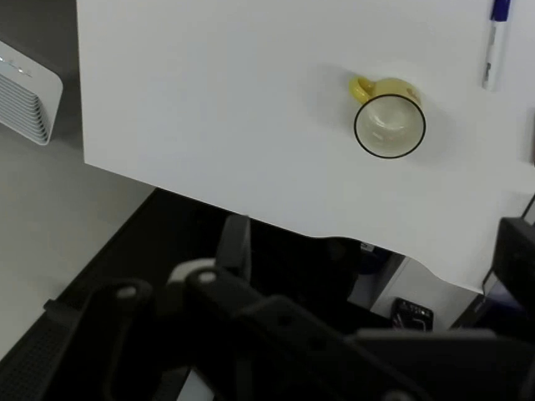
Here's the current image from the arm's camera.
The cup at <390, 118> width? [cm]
~9.5 centimetres.
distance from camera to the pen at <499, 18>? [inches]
~23.3 inches.
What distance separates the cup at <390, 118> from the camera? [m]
~0.680 metres.
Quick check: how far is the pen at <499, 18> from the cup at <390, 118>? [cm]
~19.0 centimetres.
